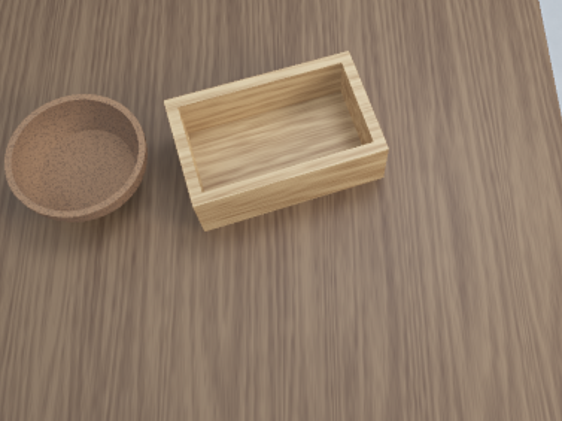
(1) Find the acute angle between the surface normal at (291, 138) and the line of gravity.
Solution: 0 deg
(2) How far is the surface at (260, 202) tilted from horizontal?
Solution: 90 deg
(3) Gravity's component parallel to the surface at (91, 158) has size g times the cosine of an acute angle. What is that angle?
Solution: 90 deg
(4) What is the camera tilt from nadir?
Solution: 22 deg
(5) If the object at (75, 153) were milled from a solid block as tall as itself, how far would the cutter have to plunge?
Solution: 2.3 centimetres
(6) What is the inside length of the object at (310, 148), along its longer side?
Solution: 10.5 centimetres
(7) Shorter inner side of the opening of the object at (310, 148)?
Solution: 5.9 centimetres
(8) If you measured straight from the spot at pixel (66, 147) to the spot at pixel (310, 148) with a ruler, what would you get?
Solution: 15.6 centimetres
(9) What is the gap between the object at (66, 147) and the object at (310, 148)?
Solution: 1.7 centimetres
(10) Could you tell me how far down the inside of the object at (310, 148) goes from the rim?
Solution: 3.3 centimetres
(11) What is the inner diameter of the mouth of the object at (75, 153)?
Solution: 7.5 centimetres
